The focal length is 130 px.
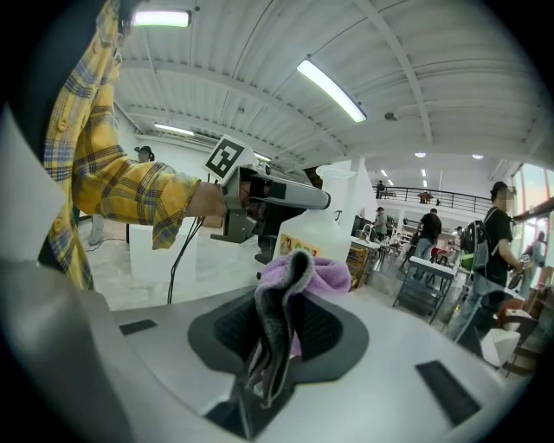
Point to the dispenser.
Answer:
(322, 227)

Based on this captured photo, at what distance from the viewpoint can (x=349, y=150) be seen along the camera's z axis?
8.593 feet

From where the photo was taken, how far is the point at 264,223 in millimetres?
218

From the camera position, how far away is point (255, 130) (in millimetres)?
2900

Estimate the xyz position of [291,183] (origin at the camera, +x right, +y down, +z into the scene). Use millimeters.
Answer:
(14, -47, 154)

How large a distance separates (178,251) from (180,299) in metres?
0.497

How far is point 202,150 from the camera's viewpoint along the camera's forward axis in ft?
12.288

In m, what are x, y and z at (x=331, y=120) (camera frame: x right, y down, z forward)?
(0.981, -1.925, 2.003)

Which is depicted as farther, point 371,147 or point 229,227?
point 371,147

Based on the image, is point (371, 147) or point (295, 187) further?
point (371, 147)

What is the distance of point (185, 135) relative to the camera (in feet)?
10.680

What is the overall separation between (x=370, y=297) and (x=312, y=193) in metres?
2.339

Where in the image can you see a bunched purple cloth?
[313, 277]

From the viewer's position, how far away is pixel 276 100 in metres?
1.772

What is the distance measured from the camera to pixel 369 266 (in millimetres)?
2015

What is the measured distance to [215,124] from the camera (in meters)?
2.713

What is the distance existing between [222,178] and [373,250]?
2522 millimetres

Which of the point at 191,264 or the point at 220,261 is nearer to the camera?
the point at 191,264

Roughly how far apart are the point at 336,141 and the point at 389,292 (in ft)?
10.565
